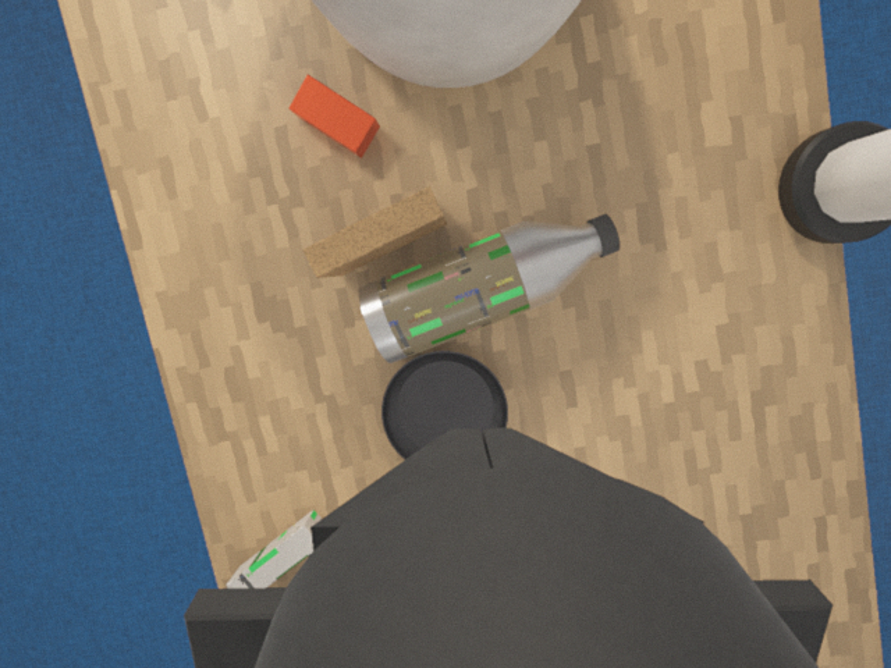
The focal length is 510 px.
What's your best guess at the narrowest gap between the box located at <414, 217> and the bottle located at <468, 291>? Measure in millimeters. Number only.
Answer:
16
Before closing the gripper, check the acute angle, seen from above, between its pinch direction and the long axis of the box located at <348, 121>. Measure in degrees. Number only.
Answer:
33
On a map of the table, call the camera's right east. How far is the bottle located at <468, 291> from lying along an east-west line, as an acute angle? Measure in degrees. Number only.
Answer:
22
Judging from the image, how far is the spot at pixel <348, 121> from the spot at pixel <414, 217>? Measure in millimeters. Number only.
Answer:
106
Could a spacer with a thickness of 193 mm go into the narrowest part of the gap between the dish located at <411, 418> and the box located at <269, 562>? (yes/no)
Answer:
No.
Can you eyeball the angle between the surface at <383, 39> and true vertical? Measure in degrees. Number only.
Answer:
3
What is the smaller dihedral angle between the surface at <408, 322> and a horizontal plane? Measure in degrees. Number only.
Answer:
10
